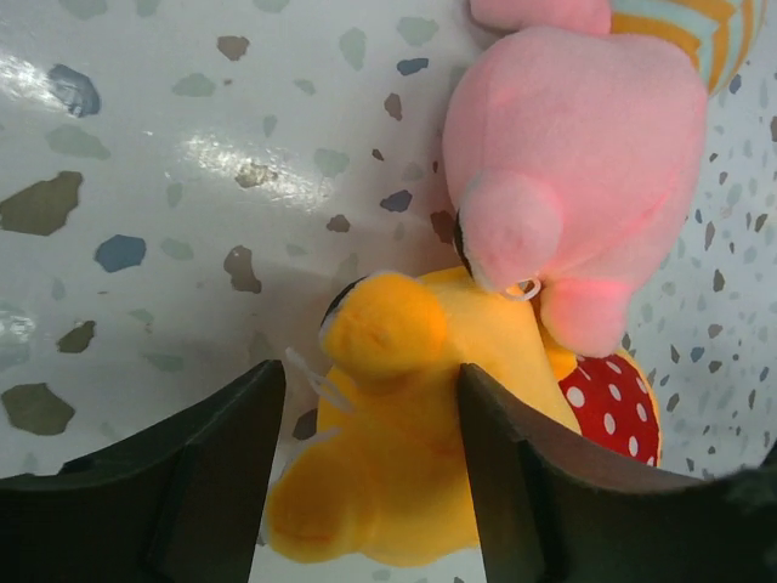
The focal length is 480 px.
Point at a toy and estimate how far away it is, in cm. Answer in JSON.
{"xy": [379, 488], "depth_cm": 13.7}
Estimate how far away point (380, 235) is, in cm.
20.6
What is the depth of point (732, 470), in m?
0.414
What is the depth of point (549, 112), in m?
0.150
